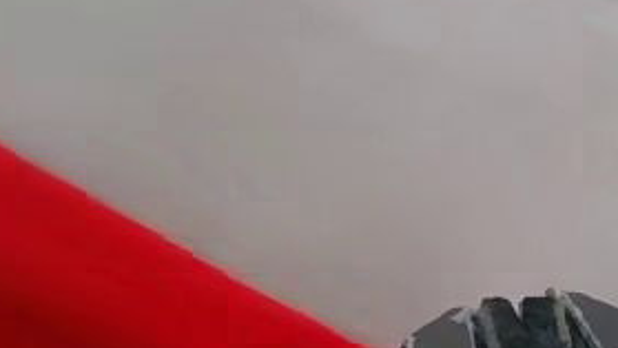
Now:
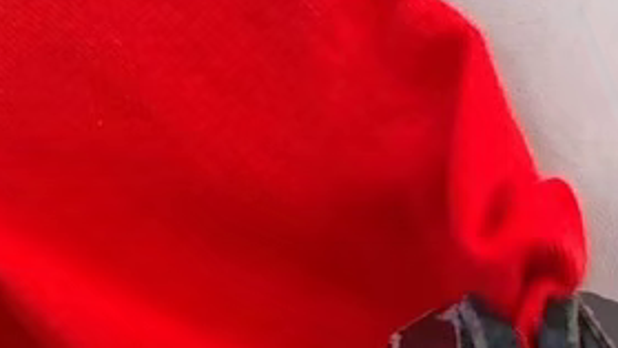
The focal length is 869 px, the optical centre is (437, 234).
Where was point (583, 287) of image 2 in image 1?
out of view
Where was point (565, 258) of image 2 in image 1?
out of view
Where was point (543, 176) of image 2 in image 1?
out of view
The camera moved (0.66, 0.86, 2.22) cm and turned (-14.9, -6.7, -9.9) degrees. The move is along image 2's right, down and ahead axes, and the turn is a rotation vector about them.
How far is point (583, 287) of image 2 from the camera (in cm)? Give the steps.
In image 1: out of view, so can't triangulate
Depth ≈ 10.2 cm
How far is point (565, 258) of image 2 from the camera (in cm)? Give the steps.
In image 1: out of view, so can't triangulate
Depth ≈ 10.3 cm
